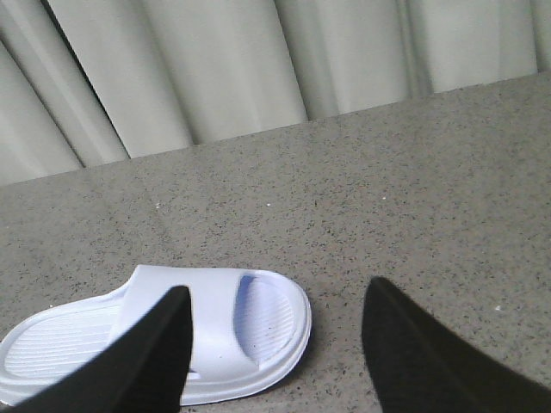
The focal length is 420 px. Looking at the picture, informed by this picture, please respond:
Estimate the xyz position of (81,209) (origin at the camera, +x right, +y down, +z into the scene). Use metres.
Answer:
(-0.246, 0.015, 0.528)

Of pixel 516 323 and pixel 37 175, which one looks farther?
pixel 37 175

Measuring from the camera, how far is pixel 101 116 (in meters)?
0.585

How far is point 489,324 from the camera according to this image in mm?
272

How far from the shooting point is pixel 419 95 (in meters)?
0.559

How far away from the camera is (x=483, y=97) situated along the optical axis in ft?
1.679

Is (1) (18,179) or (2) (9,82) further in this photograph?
(1) (18,179)

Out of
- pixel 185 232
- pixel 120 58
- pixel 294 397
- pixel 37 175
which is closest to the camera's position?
pixel 294 397

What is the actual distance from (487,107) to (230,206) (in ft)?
1.040

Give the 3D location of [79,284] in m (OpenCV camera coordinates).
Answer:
(-0.191, 0.083, 0.408)

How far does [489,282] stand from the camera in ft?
0.977

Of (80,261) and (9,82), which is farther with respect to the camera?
(9,82)

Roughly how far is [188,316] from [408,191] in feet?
1.095

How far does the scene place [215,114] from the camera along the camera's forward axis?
0.602m

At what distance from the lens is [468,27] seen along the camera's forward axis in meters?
0.507

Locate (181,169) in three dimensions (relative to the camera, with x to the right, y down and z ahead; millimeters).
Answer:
(-128, -38, 552)

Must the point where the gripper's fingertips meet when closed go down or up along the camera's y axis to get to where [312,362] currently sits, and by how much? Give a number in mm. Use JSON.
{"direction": "down", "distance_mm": 78}

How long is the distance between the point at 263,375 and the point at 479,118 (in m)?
0.375

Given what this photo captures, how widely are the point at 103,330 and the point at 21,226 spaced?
28.9 centimetres

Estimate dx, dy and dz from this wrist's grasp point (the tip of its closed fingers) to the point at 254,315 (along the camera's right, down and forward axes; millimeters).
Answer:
(-18, 52, 184)

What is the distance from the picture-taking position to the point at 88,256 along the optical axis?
0.442 metres

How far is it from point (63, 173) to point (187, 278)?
42.2 centimetres

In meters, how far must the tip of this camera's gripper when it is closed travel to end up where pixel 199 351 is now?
0.167

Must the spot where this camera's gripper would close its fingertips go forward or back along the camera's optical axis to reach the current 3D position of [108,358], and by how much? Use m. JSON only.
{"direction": "back", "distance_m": 0.039}

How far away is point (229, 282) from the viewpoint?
30.3cm

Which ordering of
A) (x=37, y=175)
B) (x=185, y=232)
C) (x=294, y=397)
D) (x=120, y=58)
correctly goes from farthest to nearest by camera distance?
1. (x=37, y=175)
2. (x=120, y=58)
3. (x=185, y=232)
4. (x=294, y=397)

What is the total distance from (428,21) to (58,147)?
52.7cm
